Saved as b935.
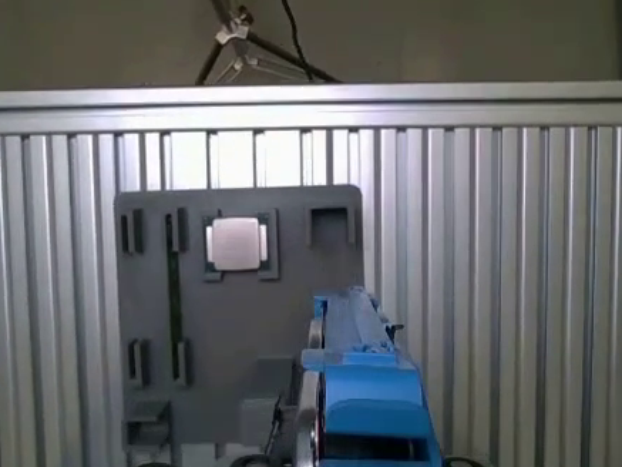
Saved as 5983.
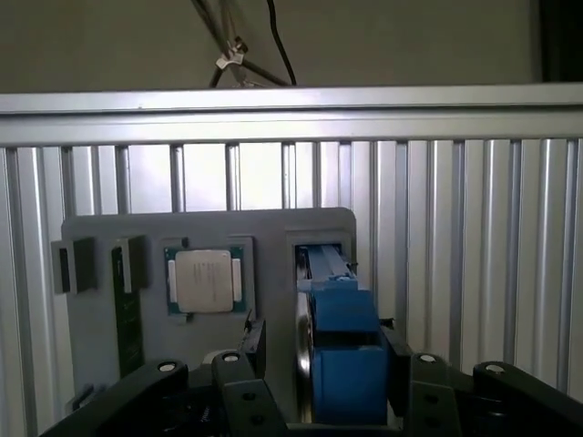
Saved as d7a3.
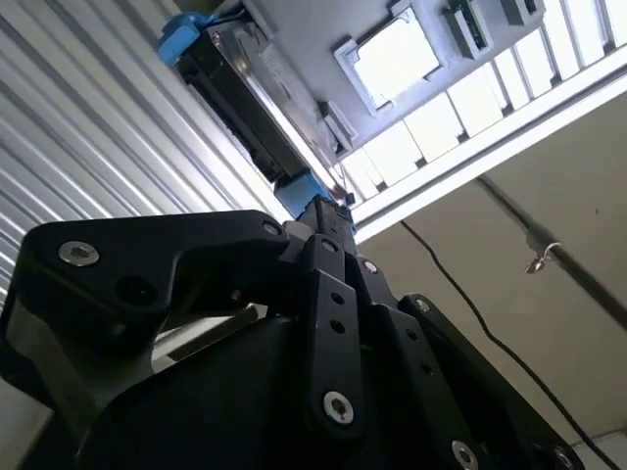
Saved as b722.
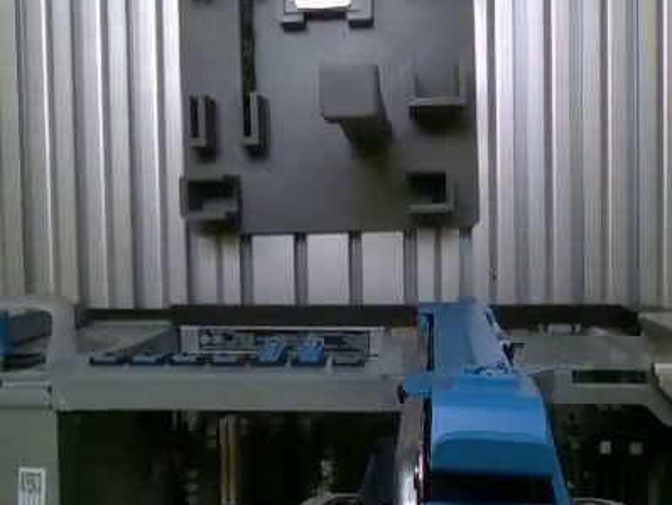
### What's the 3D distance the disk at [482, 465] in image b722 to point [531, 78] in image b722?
40.9 cm.

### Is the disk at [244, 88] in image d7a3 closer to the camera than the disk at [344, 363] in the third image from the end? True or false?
False.

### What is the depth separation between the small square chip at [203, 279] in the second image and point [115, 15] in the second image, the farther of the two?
81.3 cm.

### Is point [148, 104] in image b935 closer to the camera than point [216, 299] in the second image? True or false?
False.

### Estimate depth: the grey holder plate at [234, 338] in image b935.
46.9 cm.

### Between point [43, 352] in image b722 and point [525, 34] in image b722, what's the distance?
36.5 cm.

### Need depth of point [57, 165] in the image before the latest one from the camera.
33.1 cm.

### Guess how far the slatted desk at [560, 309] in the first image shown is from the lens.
47.5 cm.

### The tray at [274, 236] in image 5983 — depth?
24.8 cm.

